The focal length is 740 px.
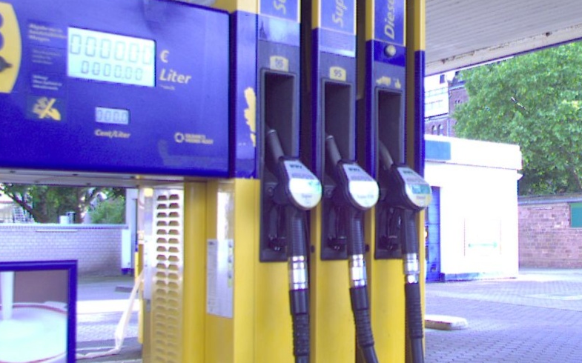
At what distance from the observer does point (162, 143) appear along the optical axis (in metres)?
1.35

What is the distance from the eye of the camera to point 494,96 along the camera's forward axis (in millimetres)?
38429

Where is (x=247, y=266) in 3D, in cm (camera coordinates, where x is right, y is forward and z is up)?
(-125, 2211, -245)

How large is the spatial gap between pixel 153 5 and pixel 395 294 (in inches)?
383

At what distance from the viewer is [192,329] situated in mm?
8850

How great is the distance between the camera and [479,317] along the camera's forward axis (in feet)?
41.0

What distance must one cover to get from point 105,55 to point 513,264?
24.9 metres

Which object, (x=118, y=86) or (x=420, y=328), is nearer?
(x=118, y=86)

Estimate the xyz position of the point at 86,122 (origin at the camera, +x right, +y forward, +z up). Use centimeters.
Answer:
(-39, 148, 11)

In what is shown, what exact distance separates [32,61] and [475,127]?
130 ft

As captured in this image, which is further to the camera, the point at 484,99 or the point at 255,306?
the point at 484,99

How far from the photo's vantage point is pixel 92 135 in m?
1.51

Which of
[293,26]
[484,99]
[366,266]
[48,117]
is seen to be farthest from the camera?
[484,99]

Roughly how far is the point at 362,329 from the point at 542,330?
2814 mm

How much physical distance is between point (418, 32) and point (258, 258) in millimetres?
19332

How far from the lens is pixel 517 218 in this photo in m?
24.9

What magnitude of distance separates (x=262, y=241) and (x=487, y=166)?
8163 mm

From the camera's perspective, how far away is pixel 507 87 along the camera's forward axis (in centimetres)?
3947

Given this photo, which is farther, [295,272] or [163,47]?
[295,272]

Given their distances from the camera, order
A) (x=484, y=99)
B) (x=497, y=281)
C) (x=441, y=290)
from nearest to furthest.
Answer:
(x=441, y=290) < (x=497, y=281) < (x=484, y=99)

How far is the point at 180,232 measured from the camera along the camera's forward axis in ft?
28.5

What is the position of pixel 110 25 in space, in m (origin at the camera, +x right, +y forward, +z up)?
(-0.30, 1.30, 0.25)

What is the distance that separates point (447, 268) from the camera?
23.0 metres
